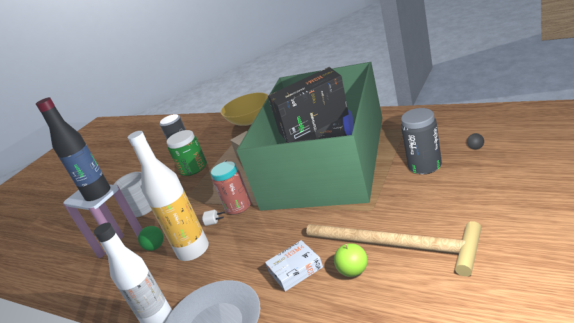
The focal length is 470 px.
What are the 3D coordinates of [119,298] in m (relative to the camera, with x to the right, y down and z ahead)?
(-0.350, 0.287, 0.992)

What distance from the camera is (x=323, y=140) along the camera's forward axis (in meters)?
0.966

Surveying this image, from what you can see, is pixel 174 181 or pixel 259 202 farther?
pixel 259 202

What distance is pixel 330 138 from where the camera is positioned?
0.959 metres

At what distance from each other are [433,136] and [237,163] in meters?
0.560

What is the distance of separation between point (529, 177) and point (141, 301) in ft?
2.575

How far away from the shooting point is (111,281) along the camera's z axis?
104.9cm

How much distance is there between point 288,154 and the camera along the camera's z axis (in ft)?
3.299

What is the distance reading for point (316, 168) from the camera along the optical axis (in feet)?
3.314

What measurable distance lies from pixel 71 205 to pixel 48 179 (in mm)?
668

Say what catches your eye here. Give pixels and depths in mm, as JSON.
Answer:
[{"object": "bottle", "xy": [73, 154], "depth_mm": 978}, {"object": "jar", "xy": [186, 152], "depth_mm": 1320}]

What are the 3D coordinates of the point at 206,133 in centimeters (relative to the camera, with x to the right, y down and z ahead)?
(-26.7, -9.3, 157.8)

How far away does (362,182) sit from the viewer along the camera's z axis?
1002 mm

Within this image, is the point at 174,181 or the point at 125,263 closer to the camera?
the point at 125,263

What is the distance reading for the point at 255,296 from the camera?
85.8cm

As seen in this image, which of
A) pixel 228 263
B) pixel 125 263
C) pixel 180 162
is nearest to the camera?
pixel 125 263

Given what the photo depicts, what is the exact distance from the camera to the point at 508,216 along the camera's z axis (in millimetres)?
881

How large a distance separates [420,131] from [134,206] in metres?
0.737
